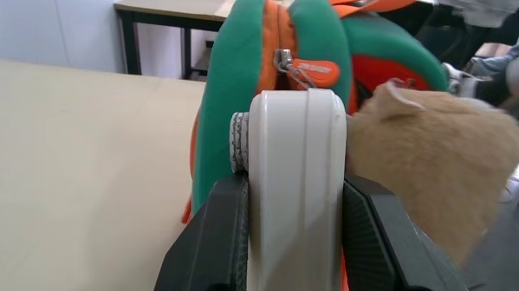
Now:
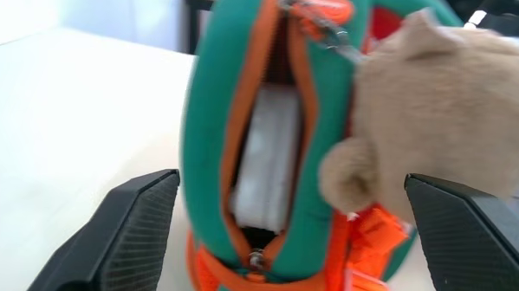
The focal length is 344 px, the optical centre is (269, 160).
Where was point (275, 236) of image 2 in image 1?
moved
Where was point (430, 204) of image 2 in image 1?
on the gripper
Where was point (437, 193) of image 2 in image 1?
on the gripper
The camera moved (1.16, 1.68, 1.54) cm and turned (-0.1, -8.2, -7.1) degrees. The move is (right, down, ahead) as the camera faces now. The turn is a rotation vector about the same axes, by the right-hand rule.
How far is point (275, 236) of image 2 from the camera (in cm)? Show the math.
Match in image 1: it moved, so can't triangulate
Estimated depth ≈ 16.1 cm
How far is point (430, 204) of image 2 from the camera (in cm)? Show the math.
Match in image 1: it moves with the camera, so can't triangulate
Estimated depth ≈ 8.9 cm
